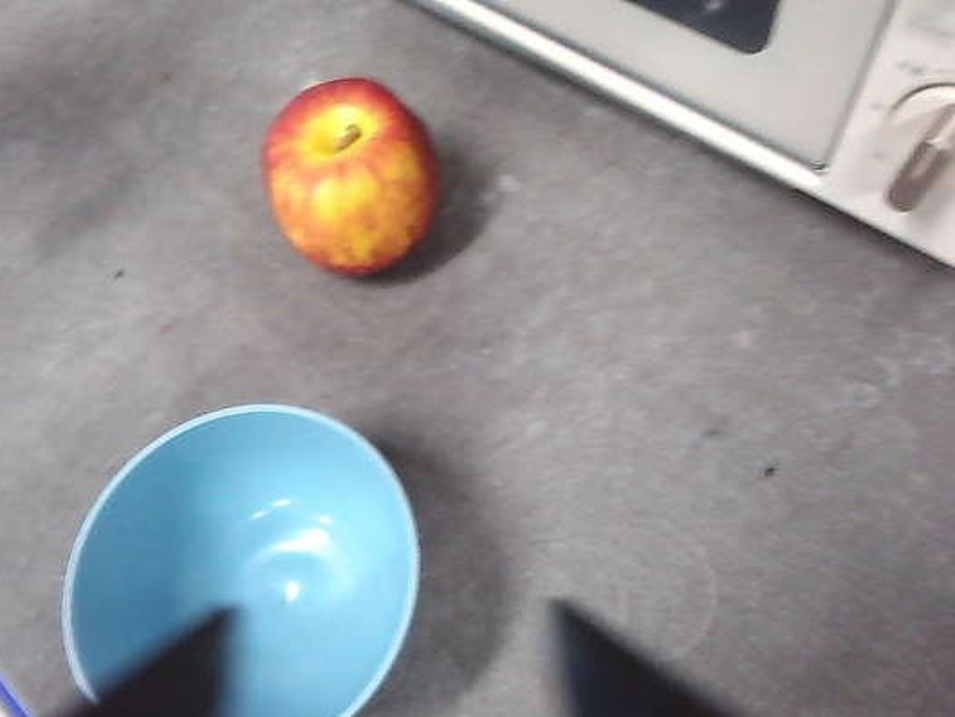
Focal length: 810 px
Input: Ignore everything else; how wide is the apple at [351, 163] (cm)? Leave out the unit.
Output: 7.5
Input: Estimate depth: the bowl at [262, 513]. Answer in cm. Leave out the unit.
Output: 32.1
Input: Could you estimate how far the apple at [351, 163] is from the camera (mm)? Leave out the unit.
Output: 313
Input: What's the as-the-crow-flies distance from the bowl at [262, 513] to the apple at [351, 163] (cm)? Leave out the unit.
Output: 14.0
